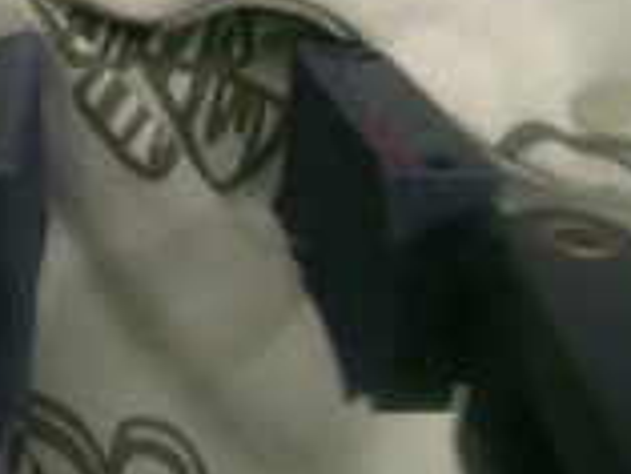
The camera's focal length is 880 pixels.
> Which of pixel (411,182) and the snap placket at (186,18) is at the front, depth-wise?
Pixel (411,182)
> Please report the distance between the lens and pixel (122,451). (Unit: cm)
9.7 centimeters
> Q: distance between pixel (30,58) and pixel (102,283) (cm)?
2.7 centimeters
> Camera-to-pixel (30,58) range (cm)?
9.4 centimeters
> Depth to pixel (194,371), please. (Unit: cm)
10.1 centimeters
> From where the camera is, is pixel (460,6) the more distant one compared to pixel (102,283)?
Yes
> what depth is pixel (243,94) at
(Unit: cm)
10.8 centimeters
